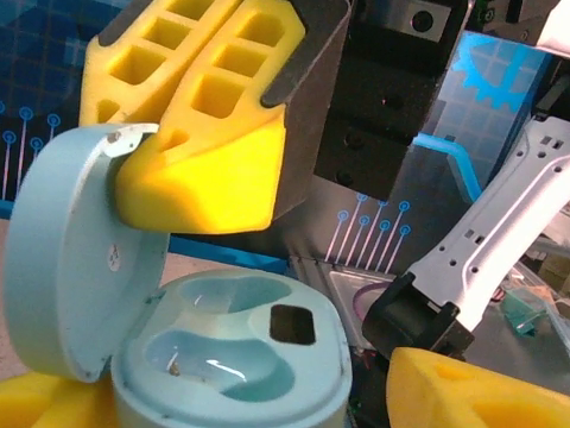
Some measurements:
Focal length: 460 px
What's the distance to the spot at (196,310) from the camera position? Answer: approximately 87 mm
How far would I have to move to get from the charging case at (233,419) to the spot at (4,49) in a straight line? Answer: approximately 658 mm
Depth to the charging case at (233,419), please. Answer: approximately 62 mm
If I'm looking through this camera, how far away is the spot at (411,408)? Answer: approximately 80 mm
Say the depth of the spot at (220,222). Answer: approximately 103 mm
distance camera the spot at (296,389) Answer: approximately 67 mm
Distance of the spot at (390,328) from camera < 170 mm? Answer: no
